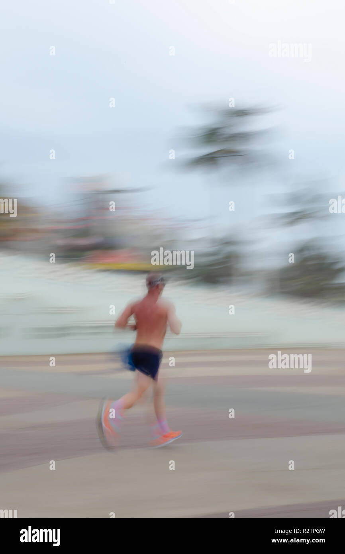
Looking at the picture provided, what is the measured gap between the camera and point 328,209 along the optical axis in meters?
13.9

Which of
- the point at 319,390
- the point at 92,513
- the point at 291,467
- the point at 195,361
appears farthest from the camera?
the point at 195,361

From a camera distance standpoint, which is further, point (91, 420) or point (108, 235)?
point (108, 235)

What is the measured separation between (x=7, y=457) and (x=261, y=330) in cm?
893

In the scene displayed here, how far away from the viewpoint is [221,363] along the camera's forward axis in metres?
11.6

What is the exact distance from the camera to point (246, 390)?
28.8 feet

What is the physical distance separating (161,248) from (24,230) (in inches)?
112

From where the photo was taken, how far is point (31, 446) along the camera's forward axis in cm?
567

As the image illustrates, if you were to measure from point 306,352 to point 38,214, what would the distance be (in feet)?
21.0

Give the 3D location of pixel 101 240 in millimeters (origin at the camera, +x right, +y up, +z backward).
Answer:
(-1488, 755, -12766)

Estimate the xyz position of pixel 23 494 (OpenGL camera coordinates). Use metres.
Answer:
(-1.10, -1.61, -4.51)

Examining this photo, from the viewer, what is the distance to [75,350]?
41.4 ft

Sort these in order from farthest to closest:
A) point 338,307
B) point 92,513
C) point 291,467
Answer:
point 338,307 → point 291,467 → point 92,513

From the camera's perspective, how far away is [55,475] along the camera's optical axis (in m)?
4.82

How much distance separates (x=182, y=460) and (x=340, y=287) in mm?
9600

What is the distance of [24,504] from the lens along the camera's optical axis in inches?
173

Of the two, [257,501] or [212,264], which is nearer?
[257,501]

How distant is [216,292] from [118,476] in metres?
8.78

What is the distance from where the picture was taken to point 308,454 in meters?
5.42

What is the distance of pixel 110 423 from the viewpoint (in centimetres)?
514

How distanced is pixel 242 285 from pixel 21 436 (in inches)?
322

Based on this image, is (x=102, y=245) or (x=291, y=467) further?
(x=102, y=245)

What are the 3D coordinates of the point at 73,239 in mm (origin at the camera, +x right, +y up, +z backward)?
(-2056, 773, -12664)
